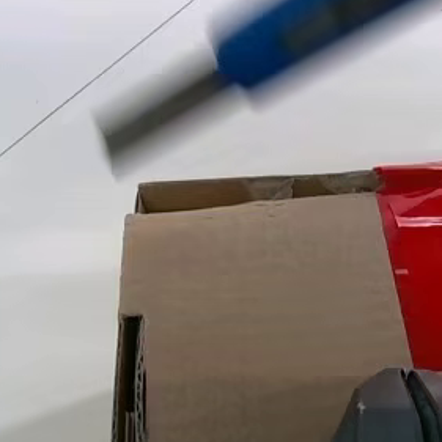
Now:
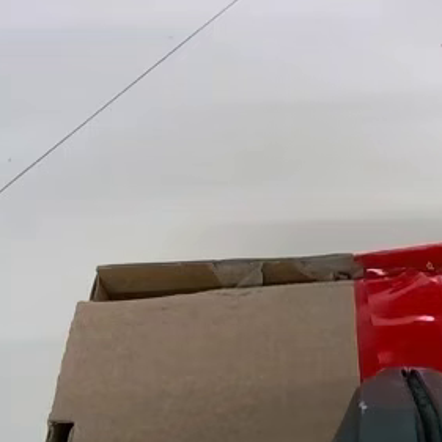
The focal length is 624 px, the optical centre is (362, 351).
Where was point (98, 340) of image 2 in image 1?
[150, 251]
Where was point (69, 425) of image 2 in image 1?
[139, 317]
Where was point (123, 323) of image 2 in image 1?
[171, 236]
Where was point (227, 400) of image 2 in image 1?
[273, 297]
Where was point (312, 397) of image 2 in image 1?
[348, 291]
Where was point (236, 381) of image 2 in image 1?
[280, 281]
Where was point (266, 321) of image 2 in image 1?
[300, 232]
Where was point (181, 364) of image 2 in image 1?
[229, 268]
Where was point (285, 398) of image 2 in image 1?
[325, 294]
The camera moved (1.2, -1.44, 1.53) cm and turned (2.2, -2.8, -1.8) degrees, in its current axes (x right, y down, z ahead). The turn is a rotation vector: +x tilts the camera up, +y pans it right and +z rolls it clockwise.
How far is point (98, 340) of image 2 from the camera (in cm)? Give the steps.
Same point in image 1: (150, 251)
Lens distortion: small
Without the rotation = (150, 251) rotated by (-2.2, 2.8, 1.8) degrees = (187, 271)
Parallax in x = 187 - 98 = 89 px
Pixels from centre = 187 - 362 = -175 px
Depth = (focal length · move right - pixels from centre · move ahead) / parallax = (624 · 1.2 - (-175) · 1.53) / 89 = (748.8 - (-267.75)) / 89 = 1016.55 / 89 = 11.4 cm
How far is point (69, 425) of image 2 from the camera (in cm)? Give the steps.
Same point in image 1: (139, 317)
Lens distortion: small
Without the rotation = (139, 317) rotated by (-2.2, 2.8, 1.8) degrees = (174, 335)
Parallax in x = 174 - 69 = 105 px
Pixels from centre = 174 - 362 = -188 px
Depth = (focal length · move right - pixels from centre · move ahead) / parallax = (624 · 1.2 - (-188) · 1.53) / 105 = (748.8 - (-287.64)) / 105 = 1036.44 / 105 = 9.9 cm
